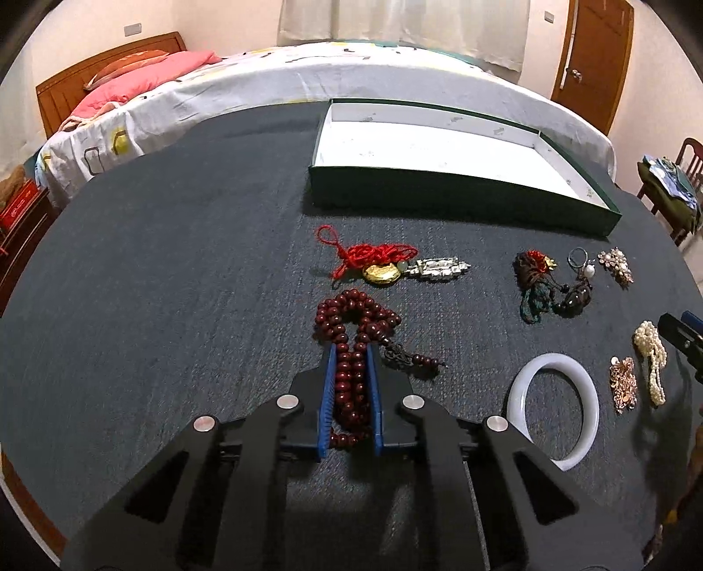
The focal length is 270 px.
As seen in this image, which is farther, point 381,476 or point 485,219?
point 485,219

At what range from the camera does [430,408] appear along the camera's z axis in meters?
0.072

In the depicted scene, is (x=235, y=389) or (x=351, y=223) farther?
(x=351, y=223)

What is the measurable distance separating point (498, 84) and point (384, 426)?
639 mm

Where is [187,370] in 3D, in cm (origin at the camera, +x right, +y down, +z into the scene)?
(-8.8, 4.6, 12.0)

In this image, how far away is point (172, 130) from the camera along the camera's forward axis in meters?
0.472

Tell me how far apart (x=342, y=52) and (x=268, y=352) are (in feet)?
3.444

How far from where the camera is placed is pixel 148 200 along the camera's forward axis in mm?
218

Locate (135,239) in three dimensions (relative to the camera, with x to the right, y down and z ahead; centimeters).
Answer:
(-19.3, -4.0, 18.2)

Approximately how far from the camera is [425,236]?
183 mm

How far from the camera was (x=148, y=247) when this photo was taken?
0.574 ft

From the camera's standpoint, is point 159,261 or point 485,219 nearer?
point 159,261

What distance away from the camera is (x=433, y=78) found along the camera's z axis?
411 mm

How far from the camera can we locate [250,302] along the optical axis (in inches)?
5.81

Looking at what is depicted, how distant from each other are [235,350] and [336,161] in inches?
7.83

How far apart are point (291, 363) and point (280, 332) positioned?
1.9cm

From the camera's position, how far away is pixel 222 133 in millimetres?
337
